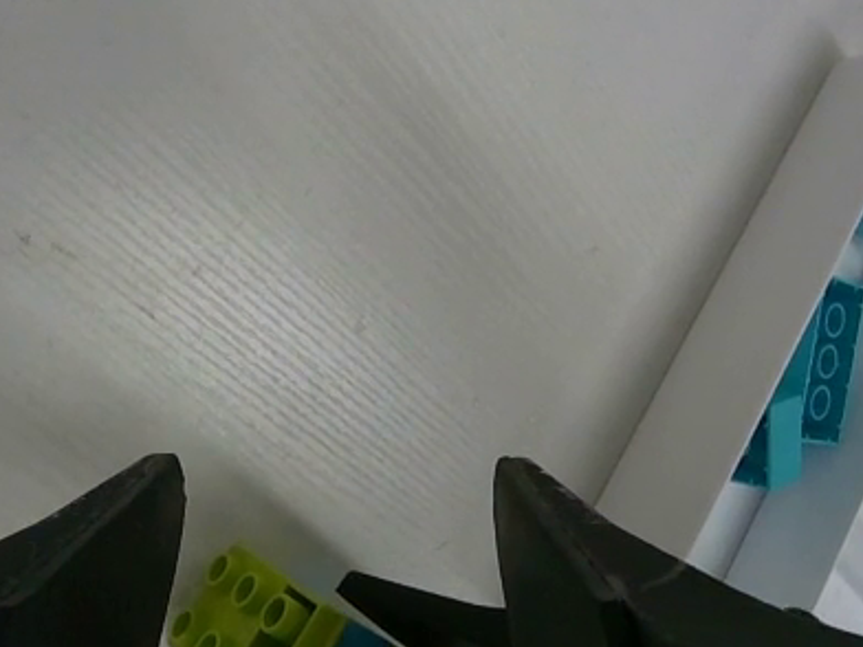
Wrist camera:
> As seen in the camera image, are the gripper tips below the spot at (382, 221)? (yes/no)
yes
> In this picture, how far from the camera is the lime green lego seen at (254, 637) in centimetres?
approximately 20 centimetres
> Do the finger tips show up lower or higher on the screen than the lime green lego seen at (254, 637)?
higher
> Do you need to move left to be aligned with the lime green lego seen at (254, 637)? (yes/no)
yes
